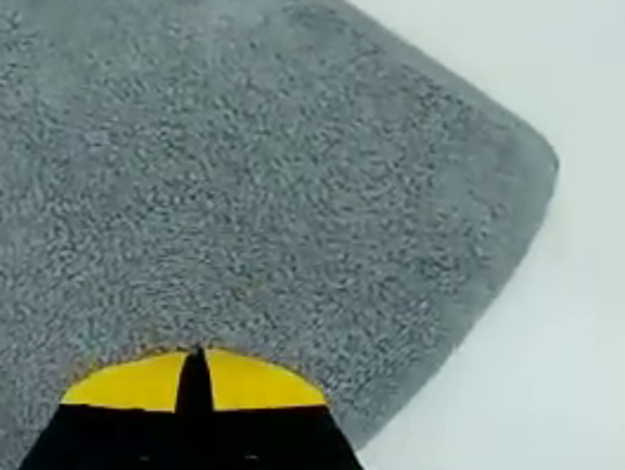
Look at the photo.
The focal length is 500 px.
What's the length of the vector from the point at 515,232 to the point at 31,400? (in m) No need to be exact.
=> 0.15
How far away does the point at 543,216 sit from the point where this was shot? (in m) No need to be exact.
=> 0.16
Report the depth value at the point at 579,161. (in m) No need to be exact.
=> 0.19
So how far away from us is the point at 515,232 in this picture? (in m) No need to be exact.
=> 0.15
Work out how far the point at 442,67 is from the camera's viewpoint. (in m) No need to be exact.
=> 0.17
The point at 31,400 or the point at 232,123: which one is farther away from the camera?
=> point at 232,123
depth from camera for the point at 437,334
(in m) No need to be exact.
=> 0.14
